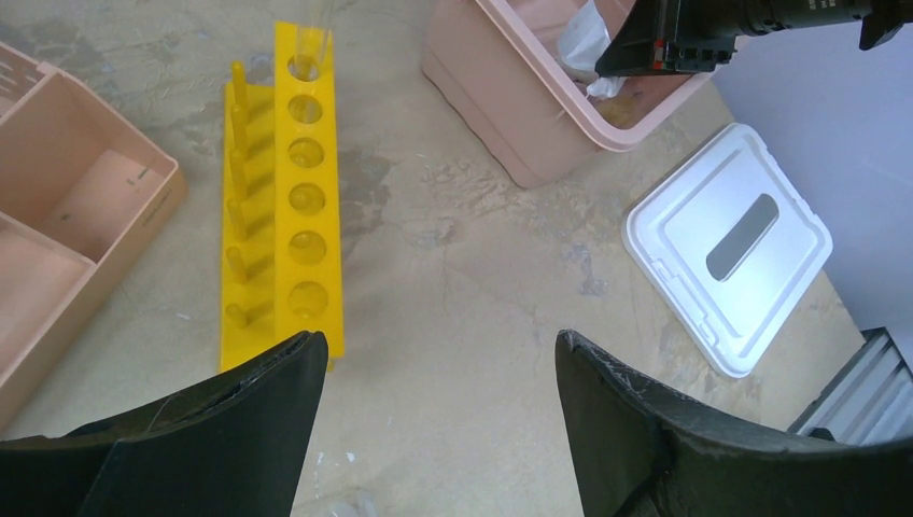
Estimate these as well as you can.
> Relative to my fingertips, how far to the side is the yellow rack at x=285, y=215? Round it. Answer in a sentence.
For the fingers to line up with the yellow rack at x=285, y=215, the hand should shift 10 centimetres to the left.
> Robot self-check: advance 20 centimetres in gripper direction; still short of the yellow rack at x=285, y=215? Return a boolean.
False
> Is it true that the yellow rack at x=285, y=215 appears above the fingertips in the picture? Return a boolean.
True.
